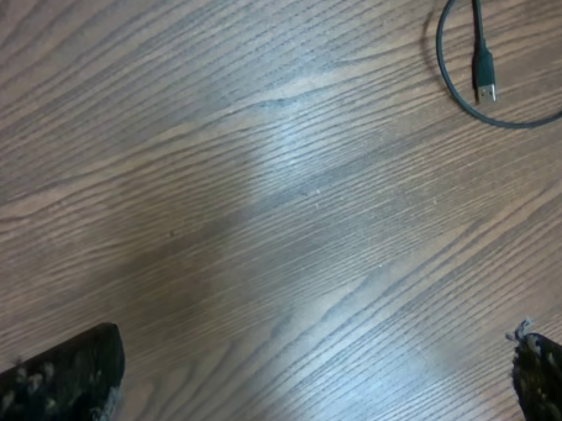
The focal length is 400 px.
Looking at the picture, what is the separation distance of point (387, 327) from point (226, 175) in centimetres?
18.1

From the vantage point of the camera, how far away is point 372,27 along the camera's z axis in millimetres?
297

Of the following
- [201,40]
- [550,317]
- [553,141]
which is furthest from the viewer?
[550,317]

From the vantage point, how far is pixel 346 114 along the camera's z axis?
11.97 inches

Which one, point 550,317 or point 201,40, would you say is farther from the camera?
point 550,317

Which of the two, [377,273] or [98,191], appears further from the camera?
[377,273]

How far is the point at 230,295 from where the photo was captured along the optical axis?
1.035 feet

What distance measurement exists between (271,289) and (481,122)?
218 millimetres

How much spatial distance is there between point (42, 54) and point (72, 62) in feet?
0.060

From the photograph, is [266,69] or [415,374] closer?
[266,69]

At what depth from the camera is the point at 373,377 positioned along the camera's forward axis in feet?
1.101

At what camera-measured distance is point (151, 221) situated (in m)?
0.303

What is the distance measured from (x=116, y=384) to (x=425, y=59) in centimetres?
30.0

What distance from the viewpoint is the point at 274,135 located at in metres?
0.302

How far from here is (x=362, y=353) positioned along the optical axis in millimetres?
332

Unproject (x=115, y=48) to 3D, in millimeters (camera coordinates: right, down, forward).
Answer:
(-112, -111, 286)

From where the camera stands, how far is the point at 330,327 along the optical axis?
12.84 inches

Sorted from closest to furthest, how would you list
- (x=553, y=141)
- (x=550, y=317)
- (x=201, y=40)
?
(x=201, y=40), (x=553, y=141), (x=550, y=317)

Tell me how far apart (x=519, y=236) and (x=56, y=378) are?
355mm

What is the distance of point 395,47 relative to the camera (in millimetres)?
300

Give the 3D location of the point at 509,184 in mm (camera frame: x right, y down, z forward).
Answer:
(195, -22, 323)

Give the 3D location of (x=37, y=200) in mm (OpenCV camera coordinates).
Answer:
(-167, -7, 296)

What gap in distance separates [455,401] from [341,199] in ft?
0.704
